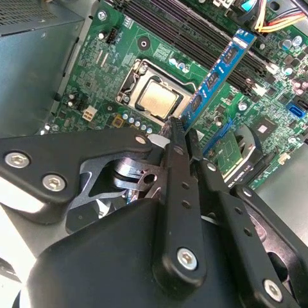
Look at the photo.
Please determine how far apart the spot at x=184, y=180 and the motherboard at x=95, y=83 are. 0.193 m.
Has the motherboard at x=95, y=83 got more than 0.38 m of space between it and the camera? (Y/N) N.
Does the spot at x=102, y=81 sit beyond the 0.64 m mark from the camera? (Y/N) N.
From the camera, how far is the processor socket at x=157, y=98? 0.253 m.
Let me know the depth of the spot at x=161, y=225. 0.077 m.
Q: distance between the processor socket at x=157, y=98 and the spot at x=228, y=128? 0.077 m.
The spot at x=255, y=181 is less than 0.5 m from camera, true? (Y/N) Y.
